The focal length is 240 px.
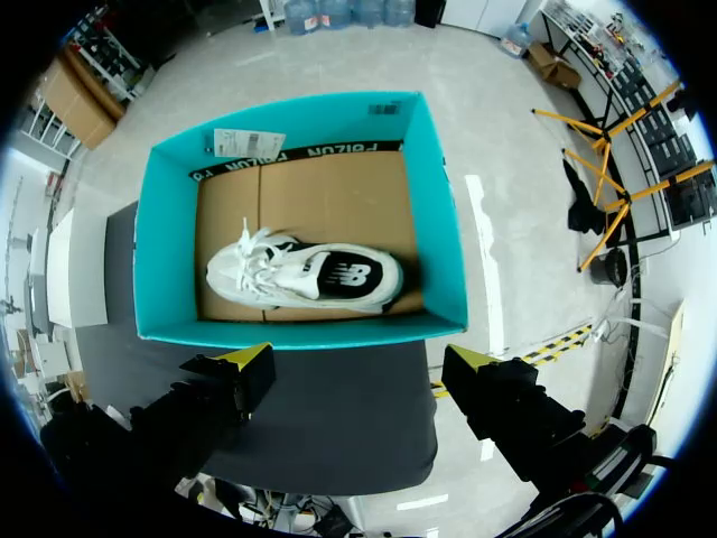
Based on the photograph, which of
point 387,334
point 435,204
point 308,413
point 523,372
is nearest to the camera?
point 523,372

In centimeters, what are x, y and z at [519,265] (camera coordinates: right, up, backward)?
(92.2, -0.5, -115.8)

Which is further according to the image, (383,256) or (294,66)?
(294,66)

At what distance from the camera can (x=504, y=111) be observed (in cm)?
124.4

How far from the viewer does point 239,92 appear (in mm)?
1108

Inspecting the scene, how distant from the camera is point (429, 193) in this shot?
0.903 feet

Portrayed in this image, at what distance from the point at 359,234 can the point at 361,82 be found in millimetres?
1456

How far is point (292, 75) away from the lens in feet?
4.11

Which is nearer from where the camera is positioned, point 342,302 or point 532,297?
point 342,302

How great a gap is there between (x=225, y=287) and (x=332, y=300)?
16.0 cm

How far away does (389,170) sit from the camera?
374mm

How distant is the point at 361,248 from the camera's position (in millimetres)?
278

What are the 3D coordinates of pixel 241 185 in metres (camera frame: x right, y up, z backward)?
(-0.214, 0.142, -0.373)

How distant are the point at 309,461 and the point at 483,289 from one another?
1.13 m

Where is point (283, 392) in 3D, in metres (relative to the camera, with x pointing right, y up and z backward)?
(-0.129, -0.218, -0.346)

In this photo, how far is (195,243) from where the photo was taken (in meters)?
0.36

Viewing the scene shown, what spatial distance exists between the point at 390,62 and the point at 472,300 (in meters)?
1.72

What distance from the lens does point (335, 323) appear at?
33.2 cm

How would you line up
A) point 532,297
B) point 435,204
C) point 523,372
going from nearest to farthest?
point 523,372 < point 435,204 < point 532,297

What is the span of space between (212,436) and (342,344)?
16.1 centimetres

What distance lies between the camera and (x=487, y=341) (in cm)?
112.0

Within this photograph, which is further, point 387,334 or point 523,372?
point 387,334

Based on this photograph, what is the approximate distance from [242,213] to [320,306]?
0.759 feet
